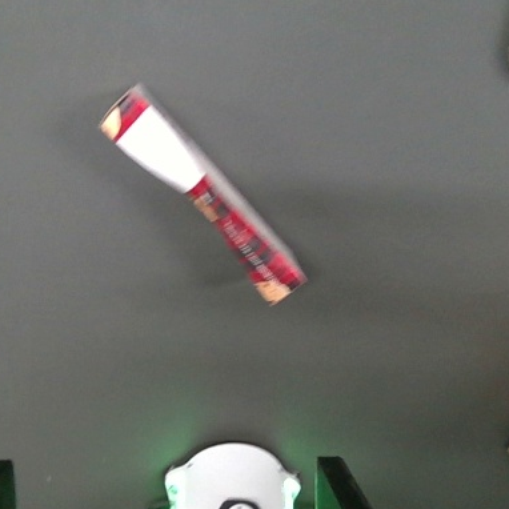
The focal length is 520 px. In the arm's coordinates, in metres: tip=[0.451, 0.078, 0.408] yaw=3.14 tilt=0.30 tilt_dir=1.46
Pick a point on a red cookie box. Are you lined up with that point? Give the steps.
Red cookie box: pixel (203, 195)
Spot straight below the gripper: (195, 178)
Offset right in the image ≈ 0.007 m
Offset up in the image ≈ -0.015 m
Image right, in the arm's axes = (cos(yaw), sin(yaw)) = (cos(3.14), sin(3.14)) = (-1.000, 0.002)
Image up, in the arm's axes = (-sin(yaw), cos(yaw)) = (-0.002, -1.000)
Move = offset right × image right + offset up × image up = 0.007 × (-1.000, 0.002) + (-0.015) × (-0.002, -1.000) = (-0.007, 0.015) m
New position = tip + move = (0.451, 0.078) + (-0.007, 0.015) = (0.444, 0.093) m
Length of the move = √((-0.007)² + 0.015²) = 0.017 m
Lined up (within 0.02 m)? 0.017 < 0.02, so yes
